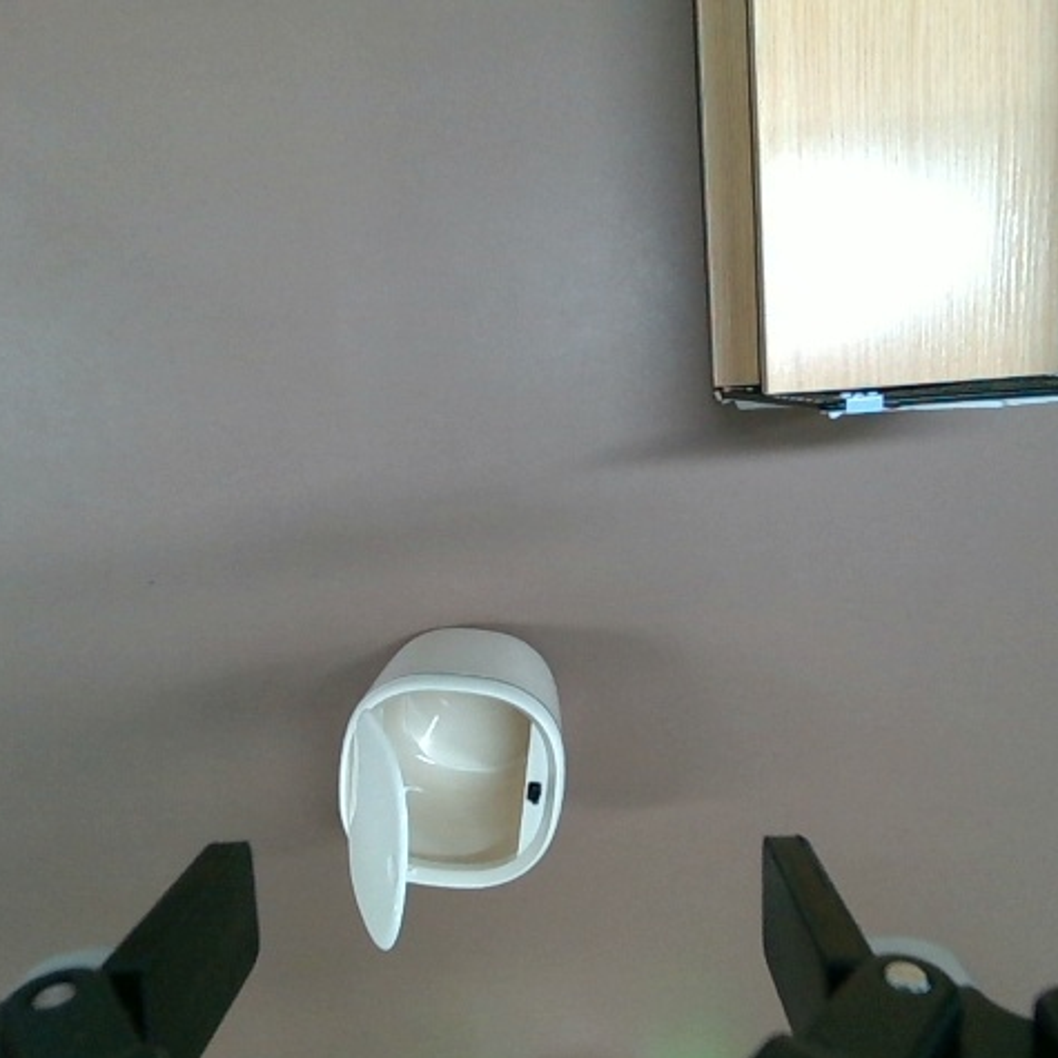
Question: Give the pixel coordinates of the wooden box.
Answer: (896, 201)

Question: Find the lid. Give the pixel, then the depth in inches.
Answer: (375, 836), 20in

